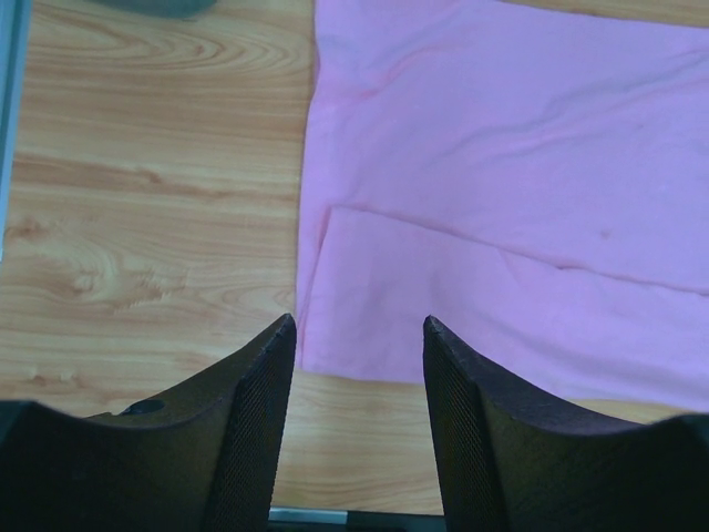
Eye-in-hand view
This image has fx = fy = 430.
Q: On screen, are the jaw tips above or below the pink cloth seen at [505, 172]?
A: Below
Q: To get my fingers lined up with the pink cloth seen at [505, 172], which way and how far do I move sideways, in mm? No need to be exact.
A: Right by 122 millimeters
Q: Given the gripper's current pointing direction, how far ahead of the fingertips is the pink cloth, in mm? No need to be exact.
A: Approx. 221 millimeters
